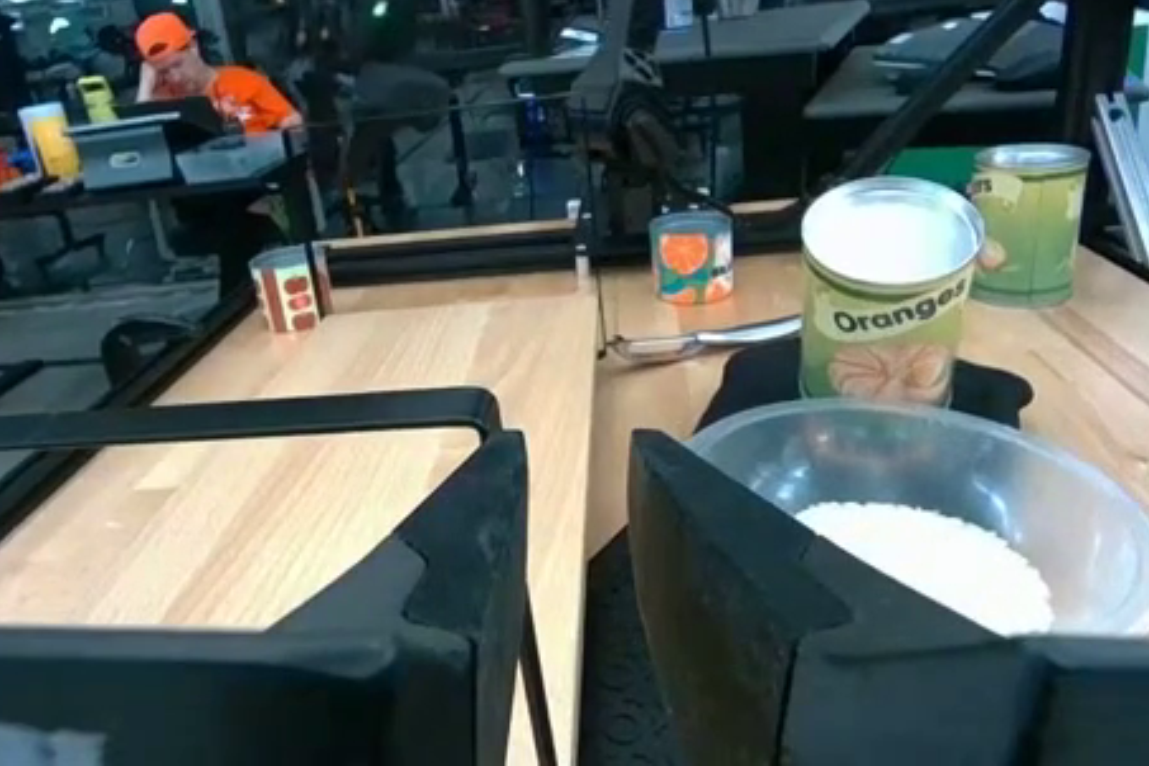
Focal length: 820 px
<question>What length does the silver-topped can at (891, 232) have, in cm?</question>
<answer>9 cm</answer>
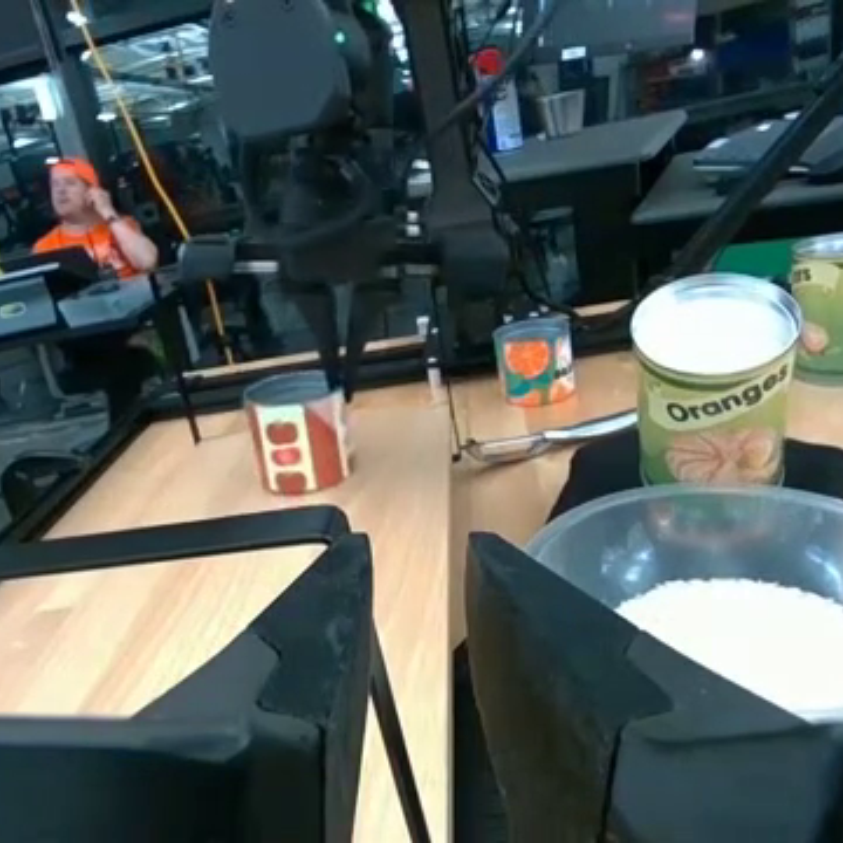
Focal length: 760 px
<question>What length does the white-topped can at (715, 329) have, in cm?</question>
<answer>10 cm</answer>
